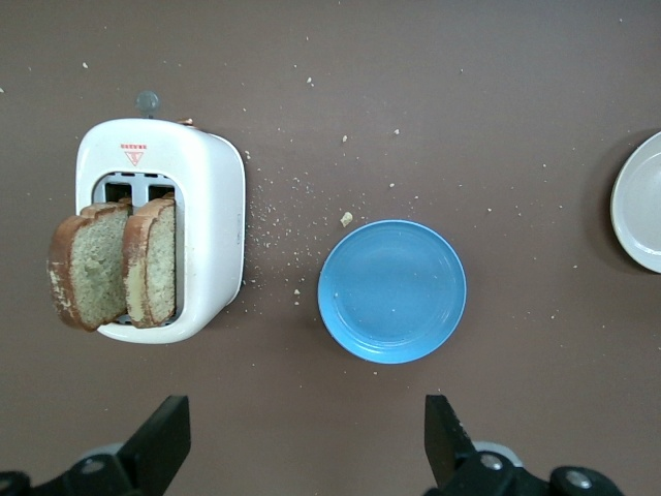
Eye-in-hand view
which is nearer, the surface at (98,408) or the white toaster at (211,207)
white toaster at (211,207)
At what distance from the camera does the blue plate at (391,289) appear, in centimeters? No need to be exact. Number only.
55
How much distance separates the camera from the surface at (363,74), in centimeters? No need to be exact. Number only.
51
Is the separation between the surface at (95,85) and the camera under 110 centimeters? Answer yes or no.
yes
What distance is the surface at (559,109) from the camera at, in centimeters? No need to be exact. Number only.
52
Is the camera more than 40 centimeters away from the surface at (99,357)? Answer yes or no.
yes
